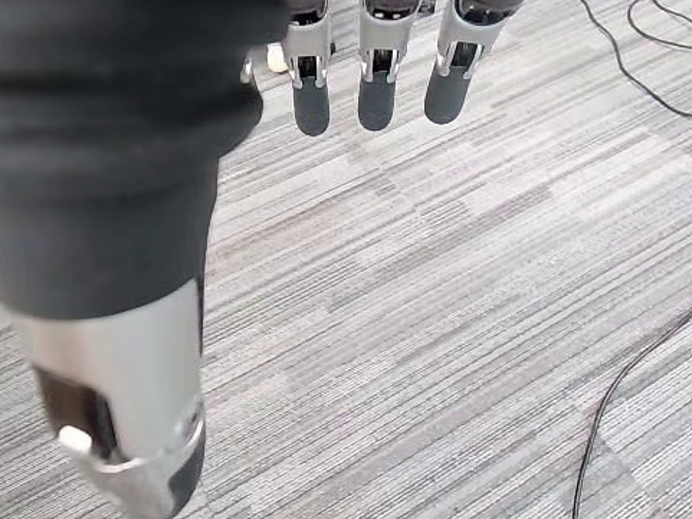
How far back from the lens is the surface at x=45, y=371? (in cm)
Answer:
Approximately 7 centimeters
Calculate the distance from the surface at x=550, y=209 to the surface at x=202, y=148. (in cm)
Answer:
Approximately 85 centimeters
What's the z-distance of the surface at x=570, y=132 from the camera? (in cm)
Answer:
Approximately 93 centimeters
